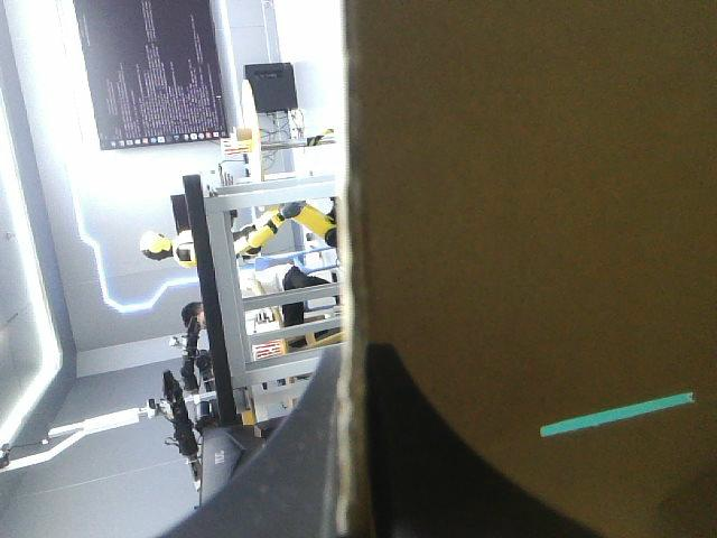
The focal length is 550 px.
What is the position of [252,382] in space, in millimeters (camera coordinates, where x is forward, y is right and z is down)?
(1506, -275, 384)

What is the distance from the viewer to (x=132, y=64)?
4174mm

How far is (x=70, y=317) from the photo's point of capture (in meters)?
4.468

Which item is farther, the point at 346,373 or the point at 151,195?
the point at 151,195

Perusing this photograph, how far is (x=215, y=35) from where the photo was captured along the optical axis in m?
4.228

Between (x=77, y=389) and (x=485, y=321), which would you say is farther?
(x=77, y=389)

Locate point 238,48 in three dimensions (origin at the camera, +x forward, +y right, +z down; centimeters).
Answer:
(428.6, -89.2, -148.6)

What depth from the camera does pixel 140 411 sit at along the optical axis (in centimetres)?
176.8

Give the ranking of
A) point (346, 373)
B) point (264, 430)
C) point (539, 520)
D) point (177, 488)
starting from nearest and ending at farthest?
point (539, 520), point (346, 373), point (264, 430), point (177, 488)

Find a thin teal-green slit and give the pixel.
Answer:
(617, 414)

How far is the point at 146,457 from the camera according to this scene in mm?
3471

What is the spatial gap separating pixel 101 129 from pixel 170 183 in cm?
62.8

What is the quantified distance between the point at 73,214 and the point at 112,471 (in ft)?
6.508

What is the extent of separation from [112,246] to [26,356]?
992mm

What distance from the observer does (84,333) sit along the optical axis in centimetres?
451.2

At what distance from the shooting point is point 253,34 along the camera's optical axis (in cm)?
428.6

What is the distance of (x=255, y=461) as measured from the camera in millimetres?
76

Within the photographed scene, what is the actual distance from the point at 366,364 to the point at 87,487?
12.577 feet
